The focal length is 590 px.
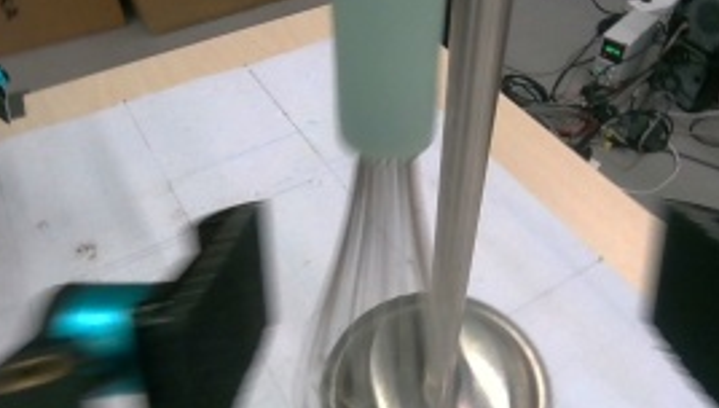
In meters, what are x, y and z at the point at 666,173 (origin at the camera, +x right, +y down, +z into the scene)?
(0.794, -0.079, 1.454)

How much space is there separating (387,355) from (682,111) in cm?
157.0

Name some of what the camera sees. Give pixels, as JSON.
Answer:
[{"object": "whisk", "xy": [387, 17]}]

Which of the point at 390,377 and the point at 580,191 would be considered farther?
the point at 580,191

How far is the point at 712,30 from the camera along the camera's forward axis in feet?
4.677

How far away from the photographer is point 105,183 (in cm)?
51.7

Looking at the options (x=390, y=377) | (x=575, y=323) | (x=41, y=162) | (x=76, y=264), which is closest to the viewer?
(x=390, y=377)

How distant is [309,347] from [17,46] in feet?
5.997

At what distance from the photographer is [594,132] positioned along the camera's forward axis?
5.057 feet

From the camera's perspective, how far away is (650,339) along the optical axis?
0.389 meters

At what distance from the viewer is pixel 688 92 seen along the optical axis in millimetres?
1561

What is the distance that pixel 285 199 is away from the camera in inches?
19.58

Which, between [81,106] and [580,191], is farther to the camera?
[81,106]

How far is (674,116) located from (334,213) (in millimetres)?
1458

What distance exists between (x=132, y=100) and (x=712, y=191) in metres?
1.373

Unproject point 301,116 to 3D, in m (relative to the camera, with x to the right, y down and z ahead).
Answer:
(-0.055, -0.084, 0.572)

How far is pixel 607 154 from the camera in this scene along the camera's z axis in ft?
4.951

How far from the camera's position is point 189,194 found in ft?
1.656
